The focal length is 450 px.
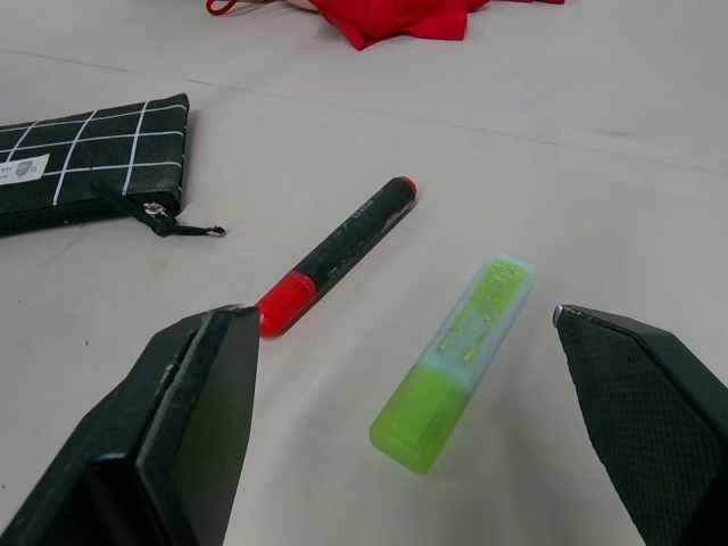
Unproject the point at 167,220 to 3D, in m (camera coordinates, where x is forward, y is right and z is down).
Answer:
(0.253, -0.107, -0.030)

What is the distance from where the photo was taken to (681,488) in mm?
62

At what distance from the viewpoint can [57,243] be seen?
254 millimetres

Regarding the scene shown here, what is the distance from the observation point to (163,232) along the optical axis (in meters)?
0.249

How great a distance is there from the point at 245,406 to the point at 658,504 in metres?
0.070

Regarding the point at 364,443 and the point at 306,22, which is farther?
the point at 306,22

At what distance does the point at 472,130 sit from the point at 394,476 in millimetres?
237

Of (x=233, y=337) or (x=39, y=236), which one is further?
(x=39, y=236)

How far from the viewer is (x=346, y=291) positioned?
21.3 cm

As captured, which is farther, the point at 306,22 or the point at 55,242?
the point at 306,22

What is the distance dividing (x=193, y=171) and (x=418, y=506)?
246 millimetres

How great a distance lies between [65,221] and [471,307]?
23.6cm

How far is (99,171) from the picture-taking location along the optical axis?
0.889 feet

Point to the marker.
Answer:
(337, 257)

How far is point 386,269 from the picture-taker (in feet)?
0.729

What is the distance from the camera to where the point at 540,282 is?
206mm

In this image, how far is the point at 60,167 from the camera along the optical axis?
0.275m

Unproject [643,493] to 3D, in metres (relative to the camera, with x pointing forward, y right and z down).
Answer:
(0.070, 0.045, 0.035)
